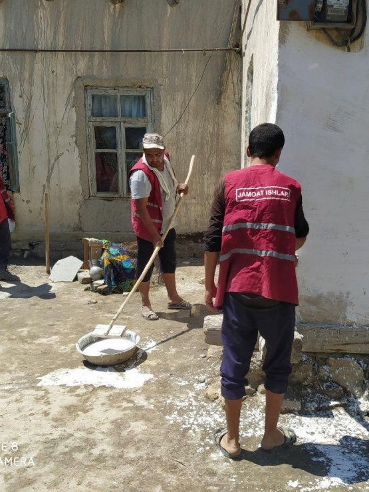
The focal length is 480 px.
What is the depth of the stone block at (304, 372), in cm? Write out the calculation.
Edge pixels: (304, 355), (304, 385)
Physical span ≈ 21.8 cm
Span in pixels = 385 − 355 = 30 px
Depth = focal length × physical span / span in pixels = 480 × 21.8 / 30 = 348.8 cm
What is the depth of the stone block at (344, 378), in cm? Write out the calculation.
Edge pixels: (350, 357), (350, 395)
Physical span ≈ 26.9 cm
Span in pixels = 395 − 357 = 38 px
Depth = focal length × physical span / span in pixels = 480 × 26.9 / 38 = 339.8 cm
